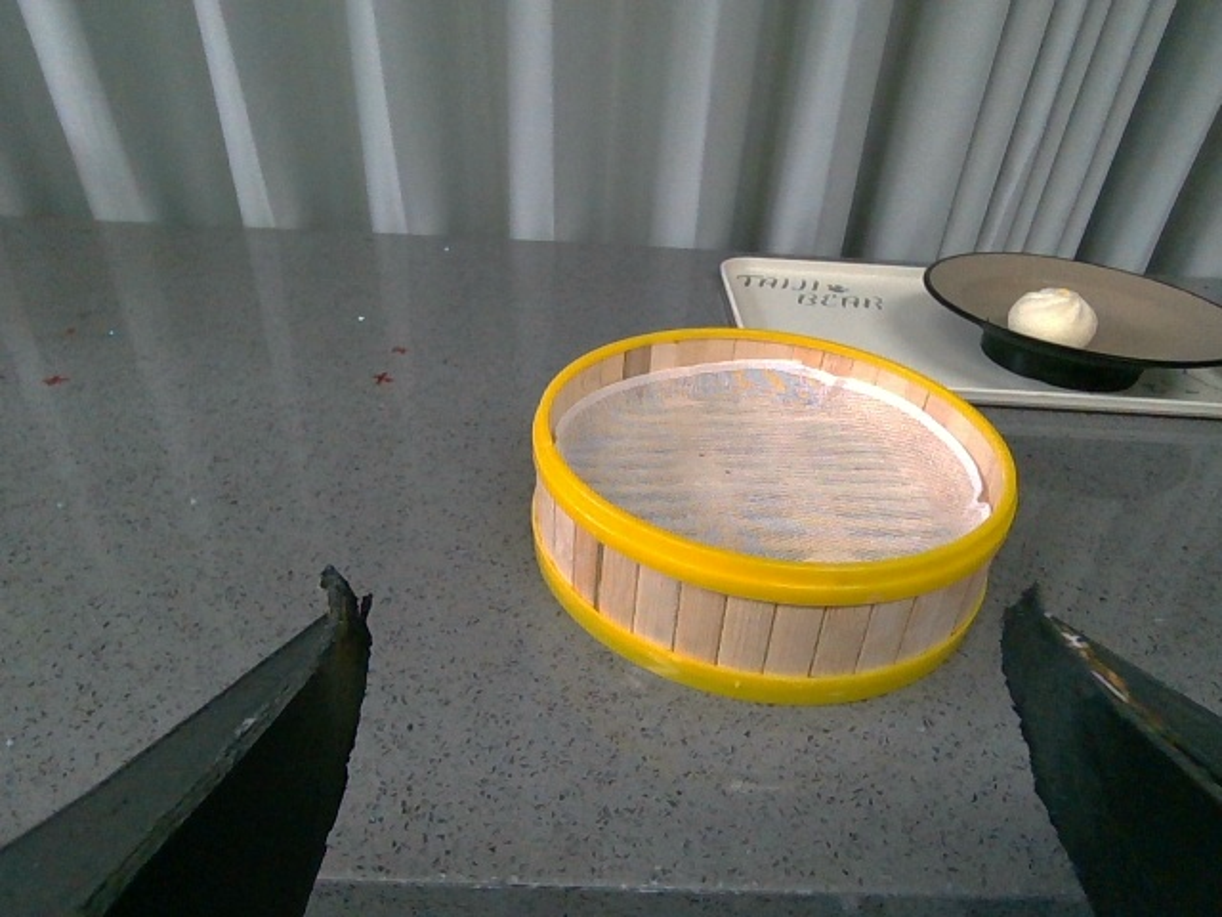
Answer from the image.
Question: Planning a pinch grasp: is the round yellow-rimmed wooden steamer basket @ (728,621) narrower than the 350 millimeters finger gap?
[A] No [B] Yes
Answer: [B] Yes

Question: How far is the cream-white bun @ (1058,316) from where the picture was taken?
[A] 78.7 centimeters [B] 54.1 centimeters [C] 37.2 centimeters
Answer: [B] 54.1 centimeters

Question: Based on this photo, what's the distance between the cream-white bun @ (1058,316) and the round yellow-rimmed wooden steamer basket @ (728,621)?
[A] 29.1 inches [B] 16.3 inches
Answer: [B] 16.3 inches

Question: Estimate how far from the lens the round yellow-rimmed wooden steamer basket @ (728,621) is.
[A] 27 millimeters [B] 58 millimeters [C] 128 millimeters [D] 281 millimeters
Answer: [D] 281 millimeters

